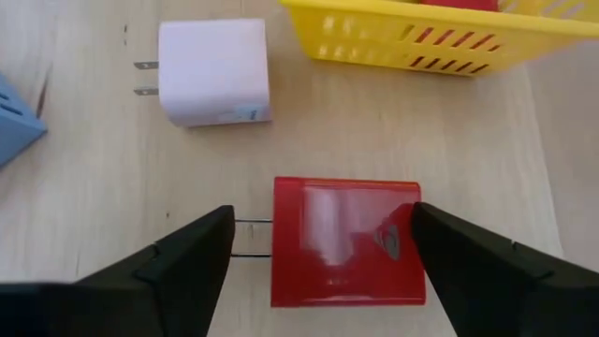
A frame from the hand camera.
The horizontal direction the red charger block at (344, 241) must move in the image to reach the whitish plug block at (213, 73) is left.
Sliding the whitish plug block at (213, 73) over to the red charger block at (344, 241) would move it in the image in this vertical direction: down.
